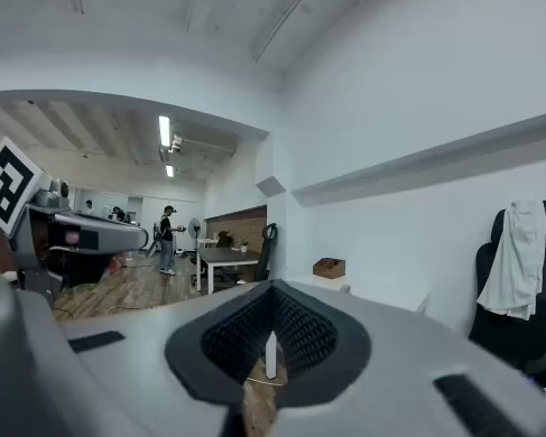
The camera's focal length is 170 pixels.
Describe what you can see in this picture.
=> Past the blurry grey gripper in the foreground, I see a white-walled room with a person in a cap standing near a dark-topped table, a fan, a small brown box on a white surface, and a white garment draped over a black chair.
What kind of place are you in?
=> I'm in an indoor workspace with white walls and a wood-look floor.
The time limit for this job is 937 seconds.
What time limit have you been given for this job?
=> The time limit is 937 seconds.
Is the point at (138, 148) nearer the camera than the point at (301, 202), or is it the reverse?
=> The point at (301, 202) is closer.
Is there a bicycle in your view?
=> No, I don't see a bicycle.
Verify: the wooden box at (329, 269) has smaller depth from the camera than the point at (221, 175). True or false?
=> true
